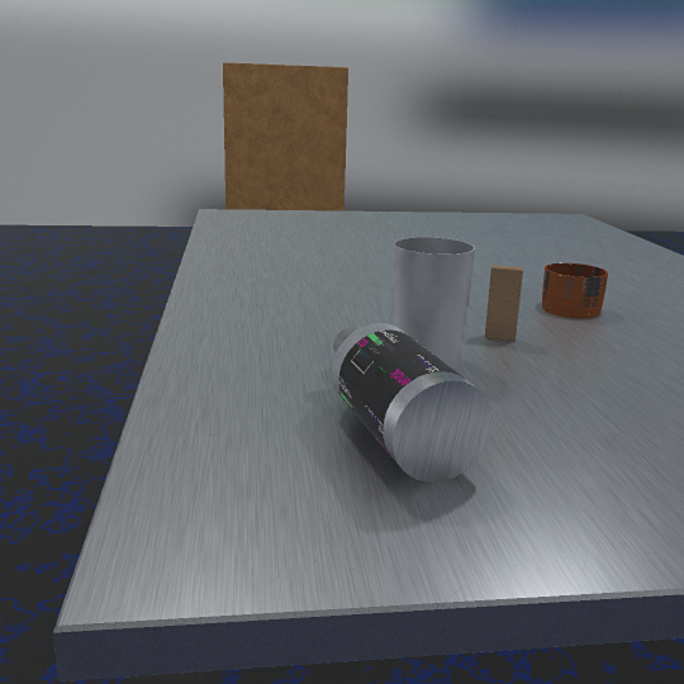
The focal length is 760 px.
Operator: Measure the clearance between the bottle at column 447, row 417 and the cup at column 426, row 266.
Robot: 4.3 centimetres.
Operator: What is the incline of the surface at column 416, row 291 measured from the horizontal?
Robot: 88°.
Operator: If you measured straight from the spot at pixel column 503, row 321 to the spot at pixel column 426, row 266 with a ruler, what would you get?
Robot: 14.5 centimetres.
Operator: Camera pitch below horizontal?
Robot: 19°.
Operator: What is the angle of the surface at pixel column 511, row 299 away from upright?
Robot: 0°.
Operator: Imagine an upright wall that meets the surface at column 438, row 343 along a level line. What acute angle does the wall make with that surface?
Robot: 4°.
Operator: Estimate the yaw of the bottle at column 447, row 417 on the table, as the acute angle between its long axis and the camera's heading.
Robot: 20°.
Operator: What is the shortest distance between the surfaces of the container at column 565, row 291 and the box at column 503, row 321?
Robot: 9.7 centimetres.
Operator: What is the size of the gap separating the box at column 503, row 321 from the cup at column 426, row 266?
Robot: 5.7 centimetres.
